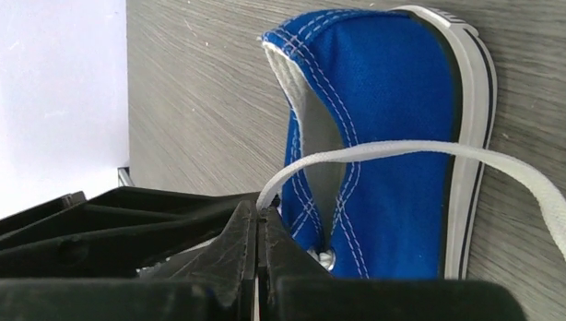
| the shoe near 390,127 depth value | 0.140 meters. |
| the surface at 305,86 depth estimate | 0.141 meters. |
| viewer distance to the surface at 159,13 | 0.446 meters. |
| closer one (the surface at 515,45, the surface at 467,275) | The surface at 515,45. |
| the surface at 381,192 depth | 0.158 meters. |
